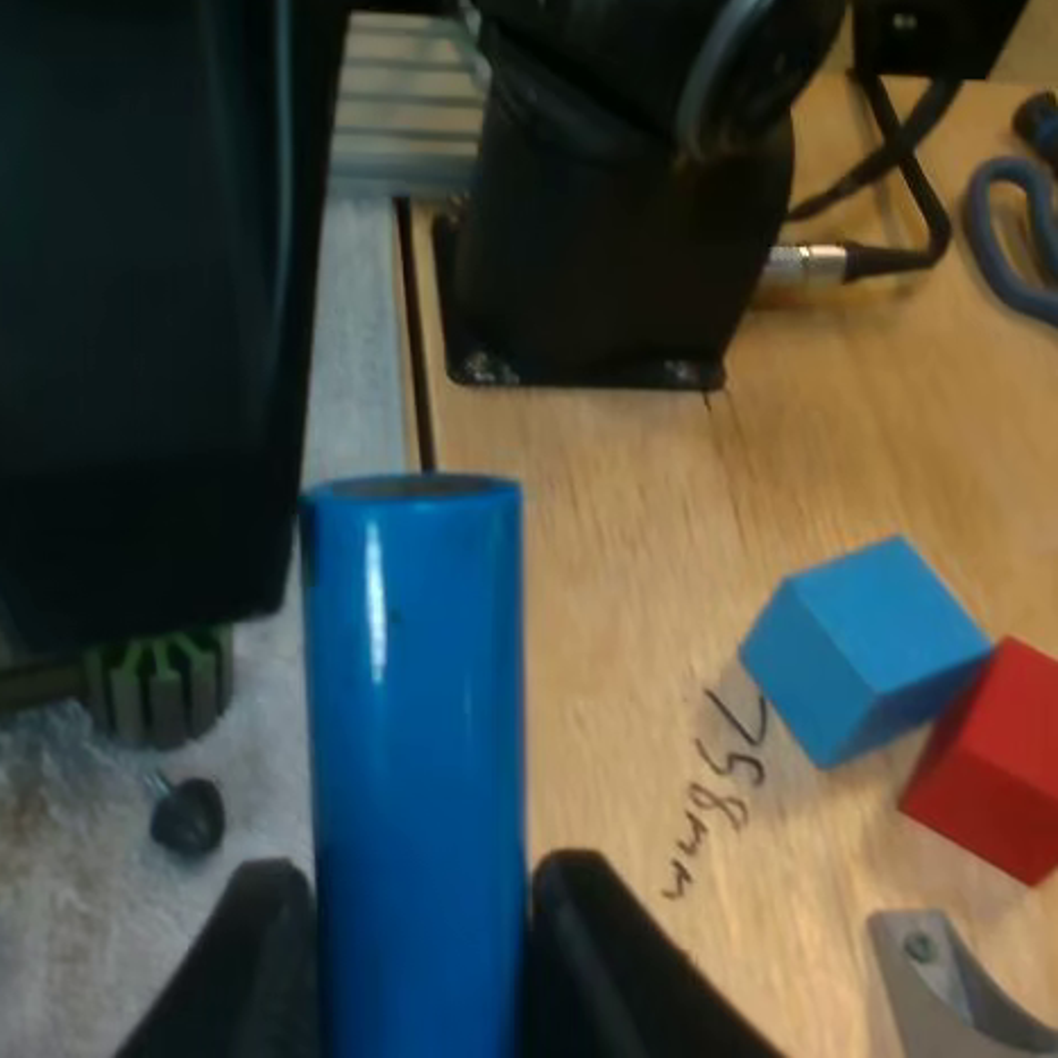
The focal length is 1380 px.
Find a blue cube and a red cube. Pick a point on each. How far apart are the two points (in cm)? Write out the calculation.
Blue cube: pixel (866, 646), depth ≈ 36.2 cm
Red cube: pixel (991, 766), depth ≈ 35.3 cm
Offset across the image ≈ 4.1 cm
Depth offset = 36.2 - 35.3 = 0.9 cm
Distance = √(offset across the image² + depth offset²) = √(4.1² + 0.9²) = 4.2 cm
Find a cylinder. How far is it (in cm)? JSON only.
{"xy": [413, 741], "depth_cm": 9.1}
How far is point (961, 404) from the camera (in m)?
0.472
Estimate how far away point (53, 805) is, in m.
0.355
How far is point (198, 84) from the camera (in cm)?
8.6
